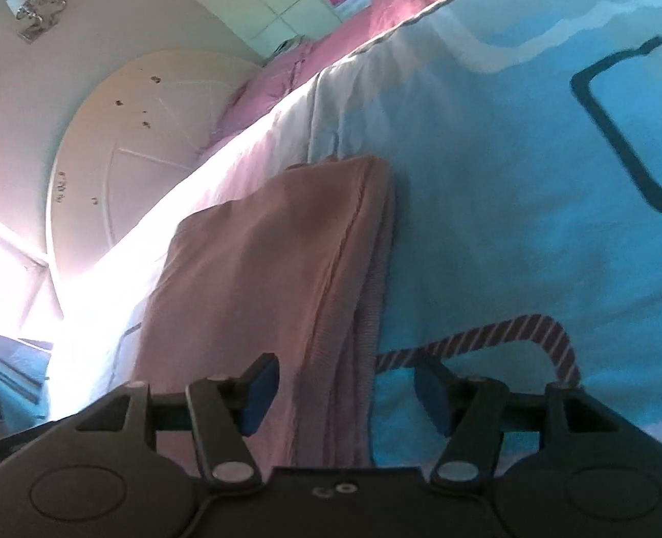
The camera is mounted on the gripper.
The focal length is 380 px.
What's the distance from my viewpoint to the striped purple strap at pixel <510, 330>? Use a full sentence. From the viewpoint of this photo, the striped purple strap at pixel <510, 330> is 13.1 centimetres away.
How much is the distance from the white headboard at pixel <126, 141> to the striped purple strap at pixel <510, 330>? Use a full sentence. The white headboard at pixel <126, 141> and the striped purple strap at pixel <510, 330> are 157.5 centimetres apart.
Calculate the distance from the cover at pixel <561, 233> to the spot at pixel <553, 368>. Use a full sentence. Taking depth into account, the cover at pixel <561, 233> and the spot at pixel <553, 368> are 5.5 centimetres apart.
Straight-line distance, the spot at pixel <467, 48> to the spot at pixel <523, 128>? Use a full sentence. The estimated distance from the spot at pixel <523, 128> to the spot at pixel <467, 48> is 11.8 centimetres.
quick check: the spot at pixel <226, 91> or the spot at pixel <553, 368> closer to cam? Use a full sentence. Of the spot at pixel <226, 91> and the spot at pixel <553, 368>, the camera is closer to the spot at pixel <553, 368>.
